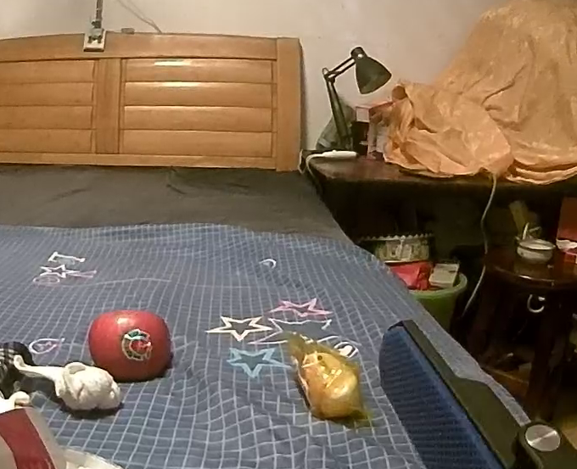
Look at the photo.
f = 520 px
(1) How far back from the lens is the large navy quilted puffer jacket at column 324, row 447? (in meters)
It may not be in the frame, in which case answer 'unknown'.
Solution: unknown
(2) What's the depth of the point at column 399, row 93 in this frame? (in meters)
Solution: 2.05 meters.
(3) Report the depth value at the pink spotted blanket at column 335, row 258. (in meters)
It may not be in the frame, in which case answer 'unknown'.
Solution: unknown
(4) Which one is more distant from the lens: the point at column 471, row 319 or the point at column 136, row 233?
Solution: The point at column 471, row 319.
